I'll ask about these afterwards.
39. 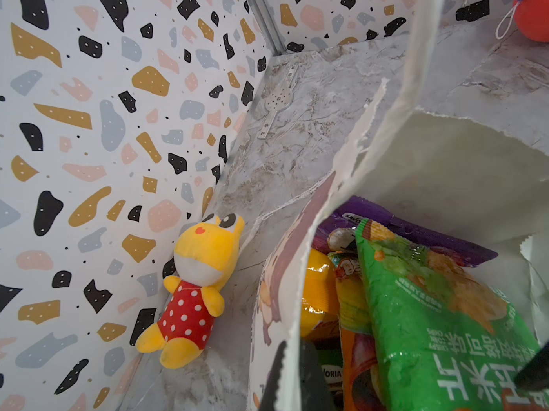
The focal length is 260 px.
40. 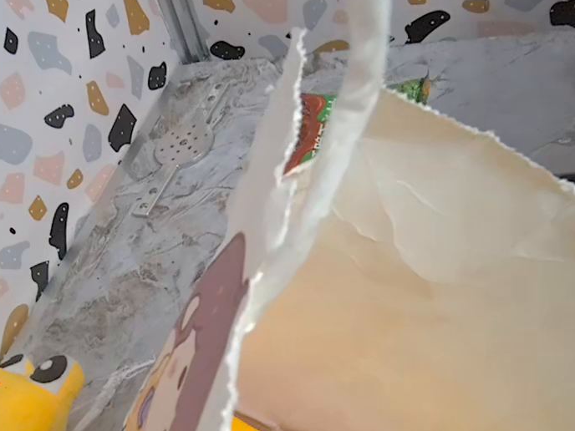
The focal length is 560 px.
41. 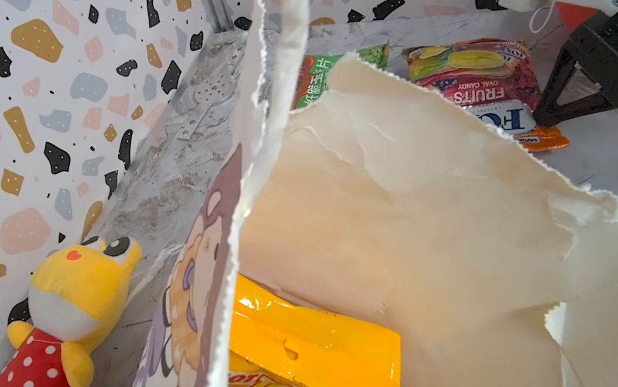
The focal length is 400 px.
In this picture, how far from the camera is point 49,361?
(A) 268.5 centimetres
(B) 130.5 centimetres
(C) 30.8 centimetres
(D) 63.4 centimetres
(C) 30.8 centimetres
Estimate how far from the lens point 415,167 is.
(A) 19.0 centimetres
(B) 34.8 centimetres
(A) 19.0 centimetres
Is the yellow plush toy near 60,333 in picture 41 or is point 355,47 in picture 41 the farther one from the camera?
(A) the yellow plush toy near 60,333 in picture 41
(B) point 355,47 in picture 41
(B) point 355,47 in picture 41
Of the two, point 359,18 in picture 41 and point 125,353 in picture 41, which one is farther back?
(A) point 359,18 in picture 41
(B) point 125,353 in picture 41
(A) point 359,18 in picture 41
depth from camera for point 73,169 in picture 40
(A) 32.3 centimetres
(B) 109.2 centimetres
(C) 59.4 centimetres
(C) 59.4 centimetres
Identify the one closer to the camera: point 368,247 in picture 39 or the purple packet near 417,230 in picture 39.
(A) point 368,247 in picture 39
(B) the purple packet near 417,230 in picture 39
(A) point 368,247 in picture 39
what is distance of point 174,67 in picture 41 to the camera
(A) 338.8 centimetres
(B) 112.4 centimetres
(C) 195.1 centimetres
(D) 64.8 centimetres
(D) 64.8 centimetres
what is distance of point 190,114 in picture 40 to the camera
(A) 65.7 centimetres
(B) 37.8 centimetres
(A) 65.7 centimetres
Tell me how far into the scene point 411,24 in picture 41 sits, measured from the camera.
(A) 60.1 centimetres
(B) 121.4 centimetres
(A) 60.1 centimetres
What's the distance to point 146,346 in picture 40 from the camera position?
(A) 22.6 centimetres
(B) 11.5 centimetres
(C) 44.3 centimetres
(C) 44.3 centimetres
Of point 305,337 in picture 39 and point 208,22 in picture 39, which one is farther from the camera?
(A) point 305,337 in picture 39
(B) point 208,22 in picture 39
(B) point 208,22 in picture 39
